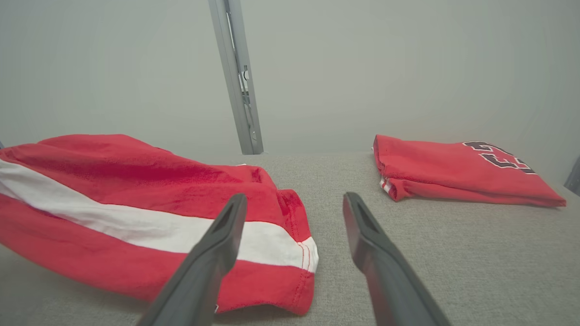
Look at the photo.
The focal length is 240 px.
Could you tell me how far apart the spot at (236,185) and the spot at (346,169) really are?
19.5cm
Please compare the spot at (236,185) and the spot at (462,96) and say which is nearer to the camera.
The spot at (236,185)
What's farther from the viewpoint: the spot at (332,123) or the spot at (509,257)?
The spot at (332,123)
camera distance: the spot at (422,248) less than the spot at (346,169)? Return a boolean.
True
How far does the camera sit from the spot at (164,181)?
24.5cm
